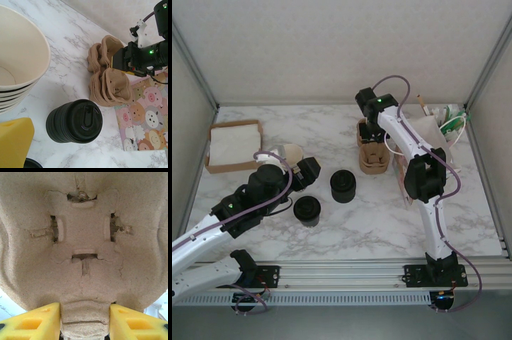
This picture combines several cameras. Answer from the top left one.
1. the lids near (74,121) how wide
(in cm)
I'd put it at 7.9cm.
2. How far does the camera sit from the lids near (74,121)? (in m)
I'd say 0.258m.
